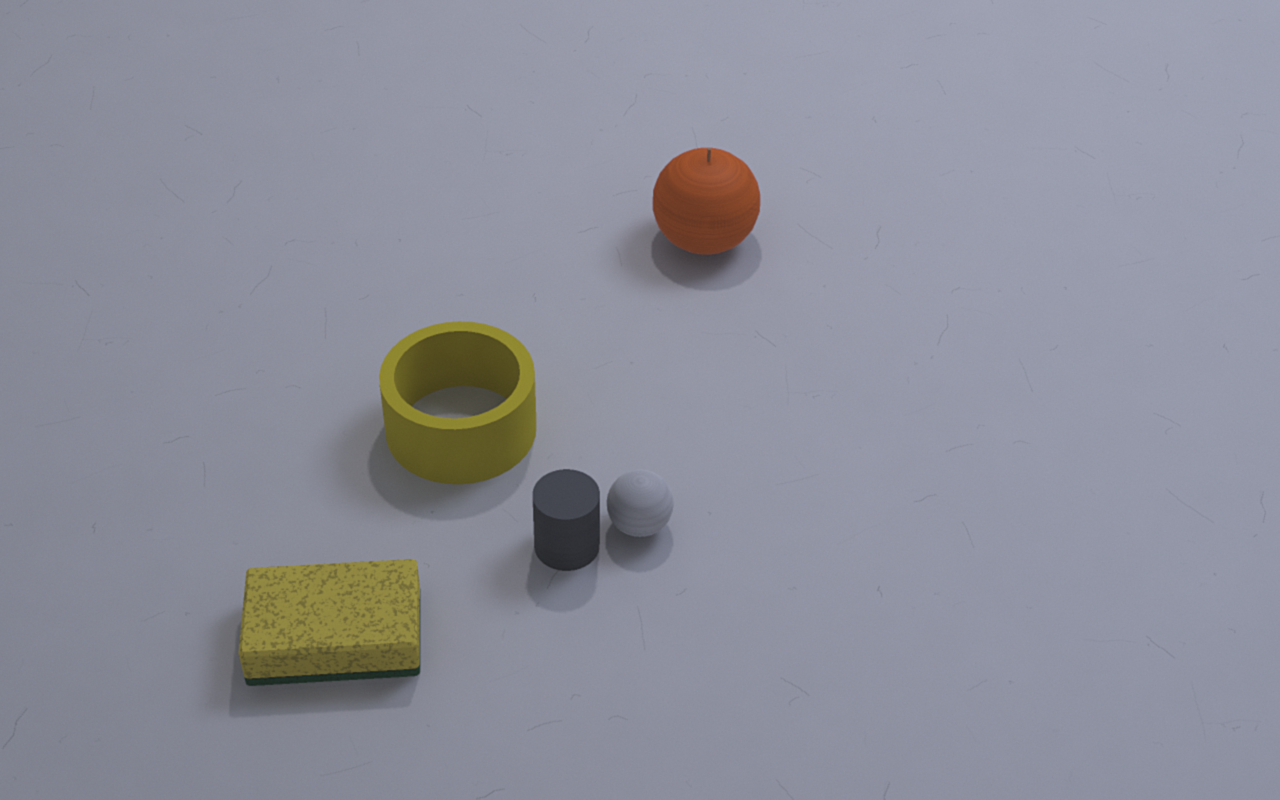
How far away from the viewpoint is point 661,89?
1.348m

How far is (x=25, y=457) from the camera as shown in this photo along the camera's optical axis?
3.483ft

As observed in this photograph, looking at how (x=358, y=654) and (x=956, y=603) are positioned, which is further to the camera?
(x=956, y=603)

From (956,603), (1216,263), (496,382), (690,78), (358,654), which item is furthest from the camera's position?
(690,78)

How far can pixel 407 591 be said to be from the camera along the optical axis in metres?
0.957

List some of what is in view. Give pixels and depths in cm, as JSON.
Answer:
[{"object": "ball", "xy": [640, 503], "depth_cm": 99.9}]

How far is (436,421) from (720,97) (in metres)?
0.442

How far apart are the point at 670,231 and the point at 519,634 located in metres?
0.333

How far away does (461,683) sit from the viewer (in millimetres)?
949

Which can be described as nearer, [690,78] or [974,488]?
[974,488]

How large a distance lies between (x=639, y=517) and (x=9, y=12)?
2.476 ft

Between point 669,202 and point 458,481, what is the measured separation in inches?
9.96

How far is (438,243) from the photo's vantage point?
3.977 ft

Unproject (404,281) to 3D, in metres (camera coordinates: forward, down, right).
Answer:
(1.183, -0.081, -0.160)

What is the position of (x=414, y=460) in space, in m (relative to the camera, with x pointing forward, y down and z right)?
(1.048, 0.036, -0.136)

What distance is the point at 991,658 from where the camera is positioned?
38.12 inches

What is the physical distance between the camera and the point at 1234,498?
3.467 ft

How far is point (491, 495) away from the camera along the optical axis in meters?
1.047
